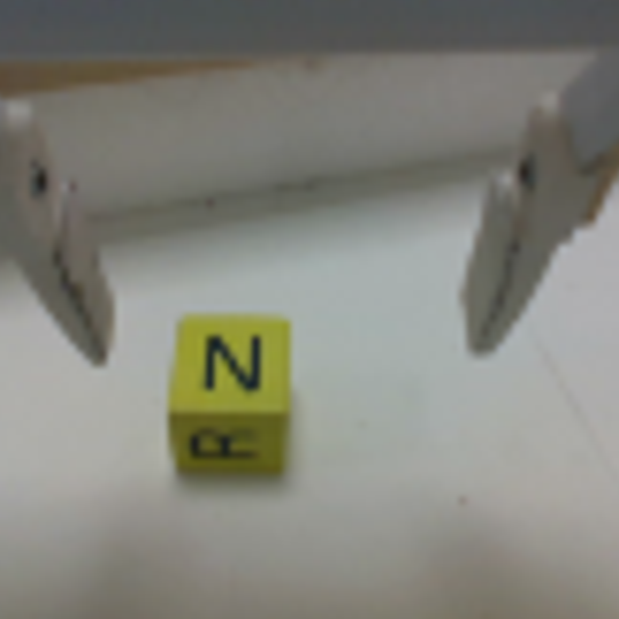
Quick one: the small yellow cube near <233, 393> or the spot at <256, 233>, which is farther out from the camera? the spot at <256, 233>
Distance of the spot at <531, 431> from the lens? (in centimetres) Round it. approximately 27 cm
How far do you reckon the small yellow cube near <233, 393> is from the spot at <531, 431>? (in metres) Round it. approximately 0.11 m
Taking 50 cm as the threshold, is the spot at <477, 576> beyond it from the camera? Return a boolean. false
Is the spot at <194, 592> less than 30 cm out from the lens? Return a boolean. true
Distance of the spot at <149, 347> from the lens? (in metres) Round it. approximately 0.28 m
